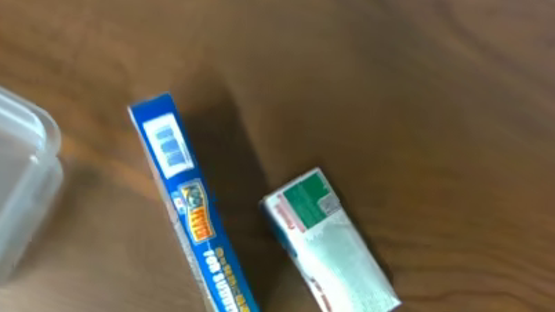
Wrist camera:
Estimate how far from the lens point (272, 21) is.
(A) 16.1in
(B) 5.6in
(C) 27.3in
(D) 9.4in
A
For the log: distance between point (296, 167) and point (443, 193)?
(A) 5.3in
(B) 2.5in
A
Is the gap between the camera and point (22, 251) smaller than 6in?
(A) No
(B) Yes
A
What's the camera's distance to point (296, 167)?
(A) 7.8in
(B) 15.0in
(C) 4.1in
B
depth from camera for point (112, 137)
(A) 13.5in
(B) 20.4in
A
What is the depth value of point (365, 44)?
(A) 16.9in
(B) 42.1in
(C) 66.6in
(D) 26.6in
A
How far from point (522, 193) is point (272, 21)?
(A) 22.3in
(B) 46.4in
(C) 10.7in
C
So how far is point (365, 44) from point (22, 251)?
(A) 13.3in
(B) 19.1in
A
